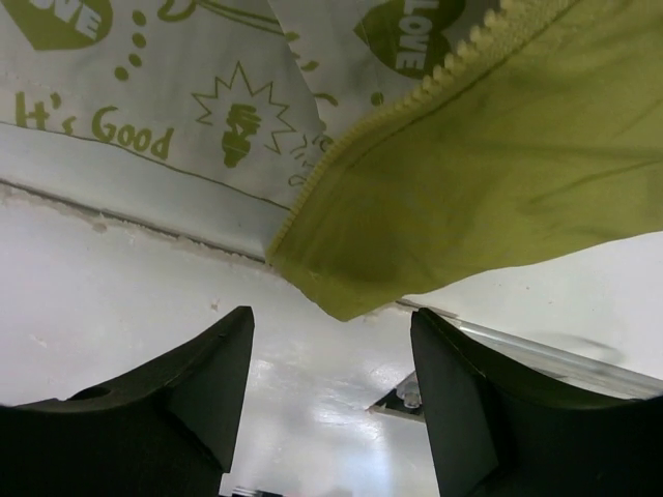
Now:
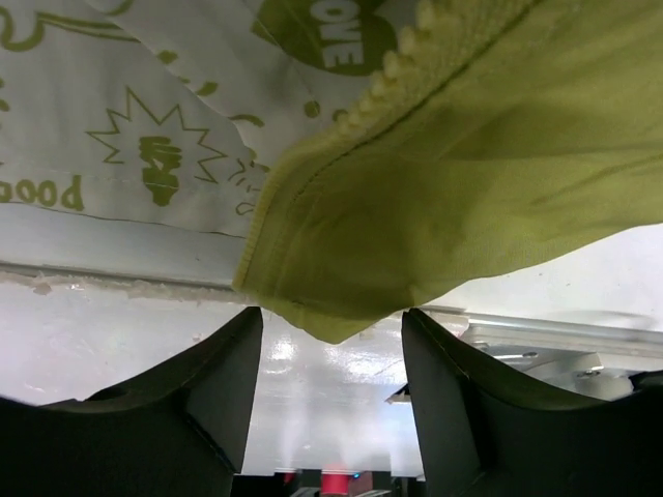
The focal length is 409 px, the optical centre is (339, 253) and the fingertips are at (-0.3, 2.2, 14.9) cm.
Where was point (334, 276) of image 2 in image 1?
[357, 253]
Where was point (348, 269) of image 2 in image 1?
[371, 248]
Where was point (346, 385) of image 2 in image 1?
[334, 385]
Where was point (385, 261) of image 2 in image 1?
[404, 244]
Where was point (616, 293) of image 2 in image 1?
[591, 320]
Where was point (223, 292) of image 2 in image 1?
[252, 260]
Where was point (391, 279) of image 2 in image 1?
[403, 260]
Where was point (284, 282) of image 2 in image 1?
[312, 252]
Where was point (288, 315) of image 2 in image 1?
[306, 288]
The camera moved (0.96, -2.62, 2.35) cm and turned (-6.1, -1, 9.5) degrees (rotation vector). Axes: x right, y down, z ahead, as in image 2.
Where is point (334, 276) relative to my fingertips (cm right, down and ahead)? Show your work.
Same point in image 1: (357, 253)
Lens distortion: small
Without the rotation = (357, 253) rotated by (6.1, 1, -9.5) degrees = (360, 206)
Shift in y = 206 − 276 = -70 px
Pixels from centre = 206 − 253 = -47 px
Depth = (focal length × move down − pixels from centre × move ahead) / shift = (409 × (-2.62) − (-47) × 2.35) / (-70) = (-1071.58 − (-110.45)) / (-70) = -961.13 / (-70) = 13.7 cm
Right of the camera = (x − centre x) × depth / focal length = (334 − 339) × 13.7 / 409 = -0.2 cm
Down from the camera = (y − centre y) × depth / focal length = (276 − 253) × 13.7 / 409 = 0.8 cm
From the fingertips = (right, down, depth) − fingertips = (-0.2, 0.8, 13.7) − (-0.3, 2.2, 14.9) = (0.1, -1.4, -1.2) cm
Between the fingers? maybe
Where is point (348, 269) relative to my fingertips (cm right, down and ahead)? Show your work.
Same point in image 1: (371, 248)
Lens distortion: small
Without the rotation = (371, 248) rotated by (6.1, 1, -9.5) degrees = (374, 199)
Shift in y = 199 − 269 = -70 px
Pixels from centre = 199 − 253 = -54 px
Depth = (focal length × move down − pixels from centre × move ahead) / shift = (409 × (-2.62) − (-54) × 2.35) / (-70) = (-1071.58 − (-126.9)) / (-70) = -944.68 / (-70) = 13.5 cm
Right of the camera = (x − centre x) × depth / focal length = (348 − 339) × 13.5 / 409 = 0.3 cm
Down from the camera = (y − centre y) × depth / focal length = (269 − 253) × 13.5 / 409 = 0.5 cm
From the fingertips = (right, down, depth) − fingertips = (0.3, 0.5, 13.5) − (-0.3, 2.2, 14.9) = (0.6, -1.7, -1.4) cm
Between the fingers? no
